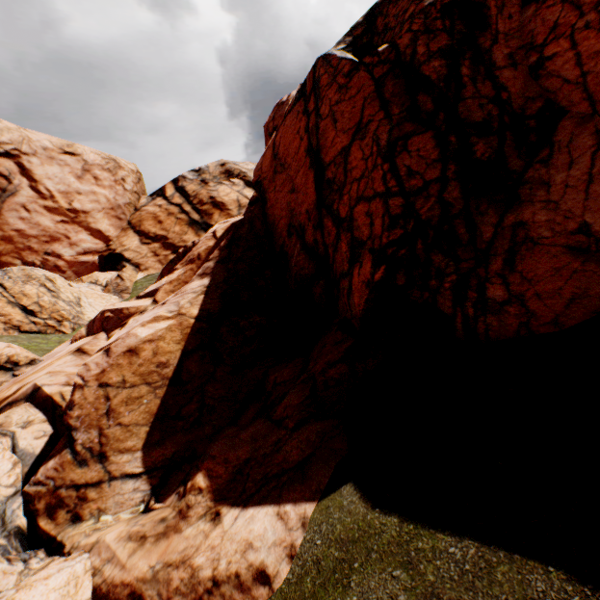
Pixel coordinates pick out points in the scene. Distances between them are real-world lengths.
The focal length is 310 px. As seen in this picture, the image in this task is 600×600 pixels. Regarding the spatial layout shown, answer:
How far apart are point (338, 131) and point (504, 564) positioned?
11.7m

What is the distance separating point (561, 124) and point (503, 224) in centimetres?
290

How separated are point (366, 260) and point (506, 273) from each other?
141 inches

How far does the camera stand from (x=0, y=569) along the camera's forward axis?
7445 millimetres

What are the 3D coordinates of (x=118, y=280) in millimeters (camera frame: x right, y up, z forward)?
(-17943, 1913, 30362)

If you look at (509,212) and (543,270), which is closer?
(543,270)

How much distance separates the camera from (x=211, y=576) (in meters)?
6.18

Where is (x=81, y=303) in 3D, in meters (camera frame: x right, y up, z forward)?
(-17.92, -0.31, 25.08)

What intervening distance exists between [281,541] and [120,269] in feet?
116

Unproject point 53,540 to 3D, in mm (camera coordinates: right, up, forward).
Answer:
(-6781, -6614, 8361)

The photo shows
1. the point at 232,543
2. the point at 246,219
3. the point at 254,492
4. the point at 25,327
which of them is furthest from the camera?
the point at 25,327

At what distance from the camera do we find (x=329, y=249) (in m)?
11.2

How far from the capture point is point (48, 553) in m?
8.28

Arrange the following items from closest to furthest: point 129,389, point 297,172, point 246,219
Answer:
point 129,389 → point 297,172 → point 246,219

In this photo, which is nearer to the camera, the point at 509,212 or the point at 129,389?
the point at 509,212

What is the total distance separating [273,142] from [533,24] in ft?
32.5

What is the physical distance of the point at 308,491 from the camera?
270 inches

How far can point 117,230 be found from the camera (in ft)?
118

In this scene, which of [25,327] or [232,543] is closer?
[232,543]

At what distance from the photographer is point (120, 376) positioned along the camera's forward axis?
10.5 m

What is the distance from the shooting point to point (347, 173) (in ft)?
34.1

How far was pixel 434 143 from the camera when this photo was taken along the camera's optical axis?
8967 mm

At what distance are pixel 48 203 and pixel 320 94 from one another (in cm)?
3299
